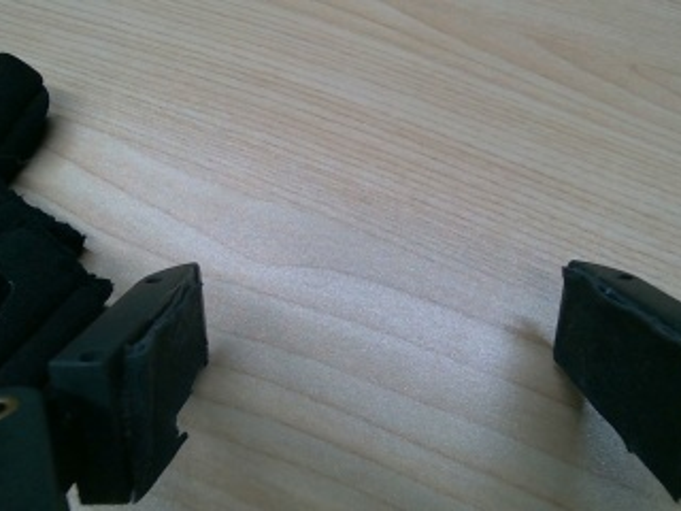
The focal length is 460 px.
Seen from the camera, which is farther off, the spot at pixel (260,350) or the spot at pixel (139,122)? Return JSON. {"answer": "spot at pixel (139,122)"}
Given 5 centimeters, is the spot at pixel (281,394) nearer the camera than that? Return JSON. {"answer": false}
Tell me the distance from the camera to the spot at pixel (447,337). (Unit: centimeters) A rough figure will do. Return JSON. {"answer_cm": 11}
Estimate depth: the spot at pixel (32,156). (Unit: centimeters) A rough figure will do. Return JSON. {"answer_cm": 13}
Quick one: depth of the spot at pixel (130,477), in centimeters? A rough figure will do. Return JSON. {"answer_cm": 6}
